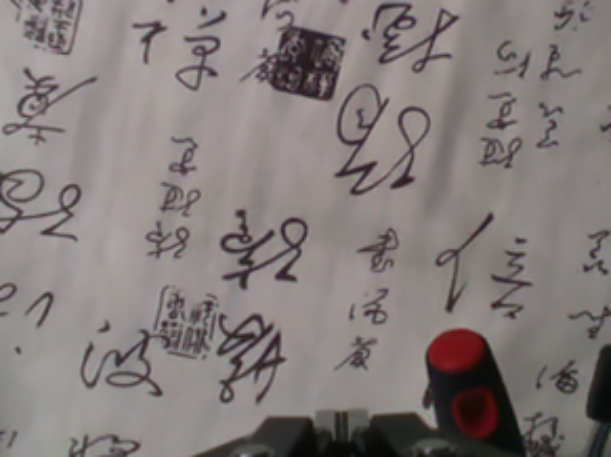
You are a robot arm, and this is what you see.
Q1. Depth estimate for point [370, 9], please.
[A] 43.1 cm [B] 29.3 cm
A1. [A]

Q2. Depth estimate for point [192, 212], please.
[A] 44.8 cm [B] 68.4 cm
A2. [A]

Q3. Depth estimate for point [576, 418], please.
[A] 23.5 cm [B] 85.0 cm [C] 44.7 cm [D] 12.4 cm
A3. [C]

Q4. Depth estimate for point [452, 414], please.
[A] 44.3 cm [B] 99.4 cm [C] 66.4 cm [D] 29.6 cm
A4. [D]

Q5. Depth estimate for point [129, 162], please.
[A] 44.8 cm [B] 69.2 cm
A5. [A]

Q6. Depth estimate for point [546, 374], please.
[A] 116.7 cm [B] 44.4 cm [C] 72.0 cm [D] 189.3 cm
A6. [B]

